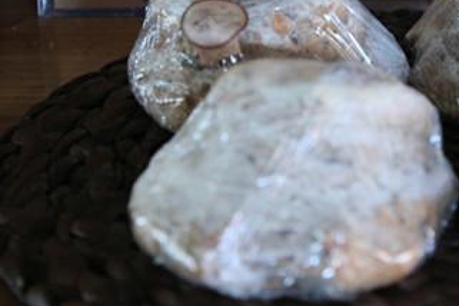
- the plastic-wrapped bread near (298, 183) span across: 118 millimetres
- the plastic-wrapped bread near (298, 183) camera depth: 792 millimetres
